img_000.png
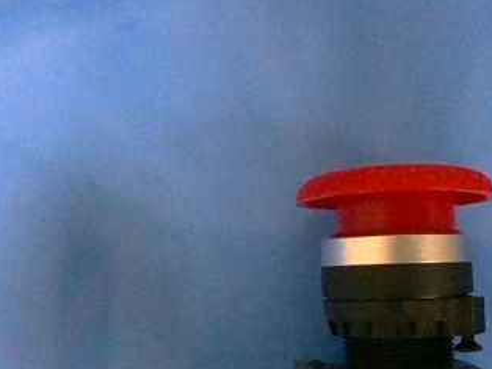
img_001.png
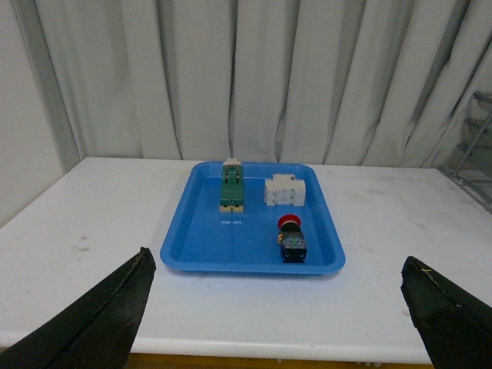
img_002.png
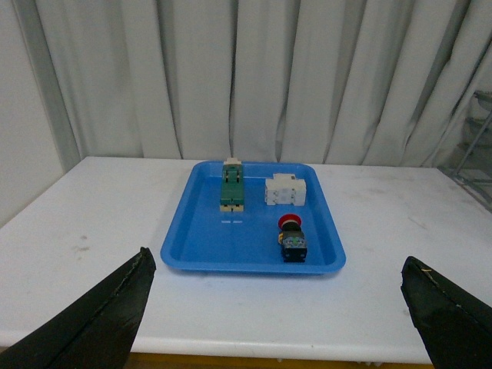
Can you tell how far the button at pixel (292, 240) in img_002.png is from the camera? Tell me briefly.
Estimated at 45.8 cm.
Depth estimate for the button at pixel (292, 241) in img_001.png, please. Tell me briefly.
45.8 cm from the camera.
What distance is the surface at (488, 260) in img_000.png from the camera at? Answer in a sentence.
I'd say 13.8 cm.
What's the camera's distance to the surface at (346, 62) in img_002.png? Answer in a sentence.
Its depth is about 61.7 cm.
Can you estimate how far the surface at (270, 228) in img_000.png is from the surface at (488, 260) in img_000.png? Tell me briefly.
approx 5.1 cm
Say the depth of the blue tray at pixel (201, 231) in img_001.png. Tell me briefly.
Roughly 52.2 cm.
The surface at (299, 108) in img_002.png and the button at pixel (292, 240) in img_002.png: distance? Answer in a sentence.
That's roughly 32.6 cm.
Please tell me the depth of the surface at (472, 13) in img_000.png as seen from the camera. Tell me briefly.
15.3 cm from the camera.
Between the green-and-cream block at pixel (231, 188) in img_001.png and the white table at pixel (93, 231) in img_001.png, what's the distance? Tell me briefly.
roughly 25.4 cm
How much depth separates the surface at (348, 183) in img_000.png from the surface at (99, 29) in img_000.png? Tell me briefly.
Roughly 5.1 cm.
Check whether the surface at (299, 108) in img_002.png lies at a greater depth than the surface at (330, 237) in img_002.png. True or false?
true
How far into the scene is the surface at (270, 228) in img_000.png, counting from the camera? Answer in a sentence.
It's roughly 14.5 cm from the lens.
